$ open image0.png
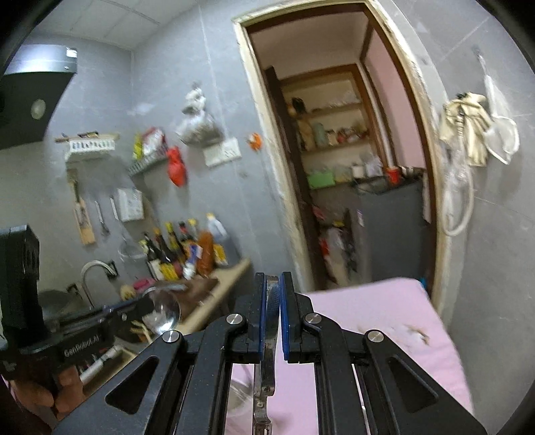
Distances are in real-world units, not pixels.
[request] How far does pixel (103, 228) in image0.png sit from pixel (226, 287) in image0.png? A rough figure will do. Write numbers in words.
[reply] sixty-four centimetres
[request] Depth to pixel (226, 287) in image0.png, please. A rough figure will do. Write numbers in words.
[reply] seventy-two centimetres
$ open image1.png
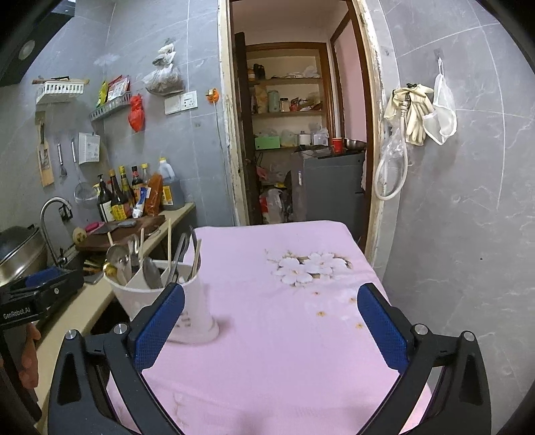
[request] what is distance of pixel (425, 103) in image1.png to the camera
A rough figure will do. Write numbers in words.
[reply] forty-seven centimetres
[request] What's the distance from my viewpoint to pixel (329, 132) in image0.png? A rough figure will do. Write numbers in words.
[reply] one hundred eighty-six centimetres
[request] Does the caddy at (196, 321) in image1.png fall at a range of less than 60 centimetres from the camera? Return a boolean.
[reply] true
